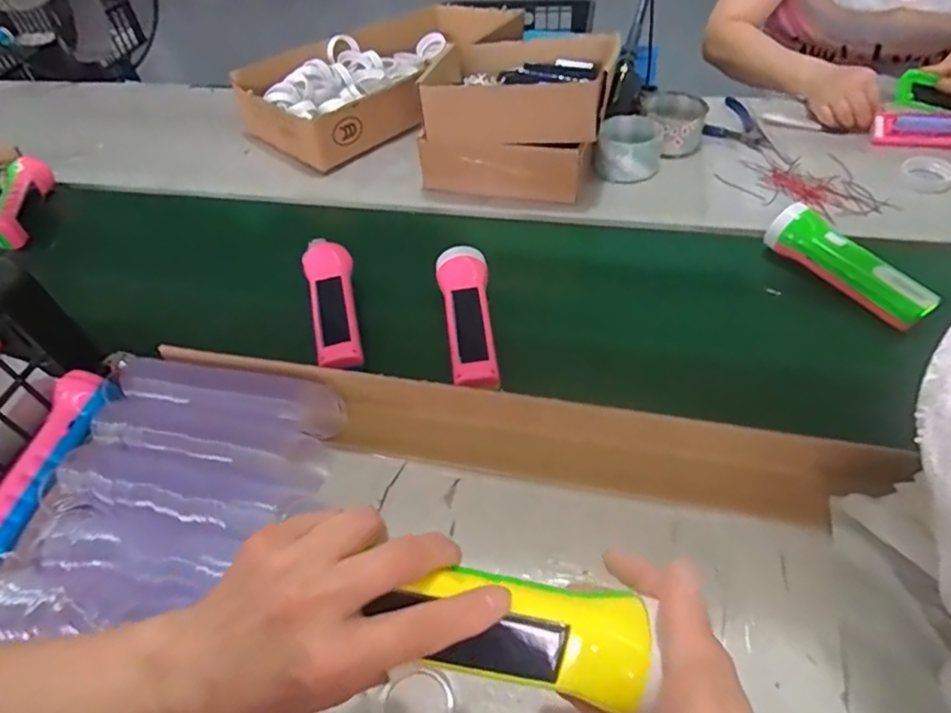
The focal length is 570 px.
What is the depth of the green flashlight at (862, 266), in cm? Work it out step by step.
Endpoints: (775, 217), (925, 316)
Physical size ≈ 17.8 cm
Size in pixels = √((925 − 775)² + (316 − 217)²) = 180 px
Distance = focal length × physical size / size in pixels = 570 × 17.8 / 180 = 56.4 cm
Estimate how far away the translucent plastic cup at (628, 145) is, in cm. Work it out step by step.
Endpoints: (595, 149), (662, 149)
Physical size ≈ 8.7 cm
Size in pixels = 662 − 595 = 67 px
Distance = focal length × physical size / size in pixels = 570 × 8.7 / 67 = 74.0 cm
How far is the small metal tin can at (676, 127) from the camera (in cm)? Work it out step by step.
Endpoints: (641, 108), (708, 108)
Physical size ≈ 9.0 cm
Size in pixels = 708 − 641 = 67 px
Distance = focal length × physical size / size in pixels = 570 × 9.0 / 67 = 76.6 cm
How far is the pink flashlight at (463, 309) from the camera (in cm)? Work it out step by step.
Endpoints: (459, 245), (474, 387)
Physical size ≈ 14.2 cm
Size in pixels = √((474 − 459)² + (387 − 245)²) = 143 px
Distance = focal length × physical size / size in pixels = 570 × 14.2 / 143 = 56.6 cm
